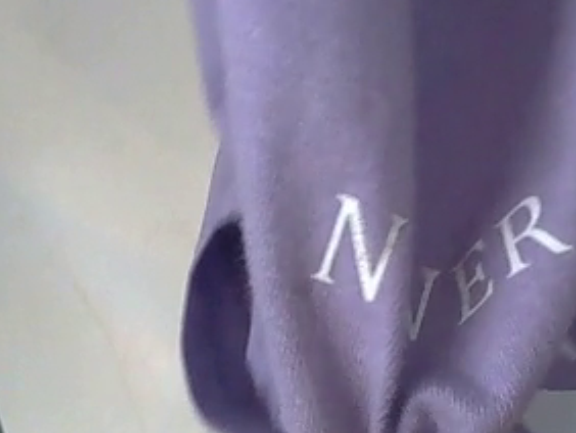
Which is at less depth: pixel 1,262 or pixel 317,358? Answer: Looks like pixel 317,358.
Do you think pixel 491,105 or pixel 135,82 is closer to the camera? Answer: Going with pixel 491,105.
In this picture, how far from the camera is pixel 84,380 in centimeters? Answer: Looks like 32.2 cm.
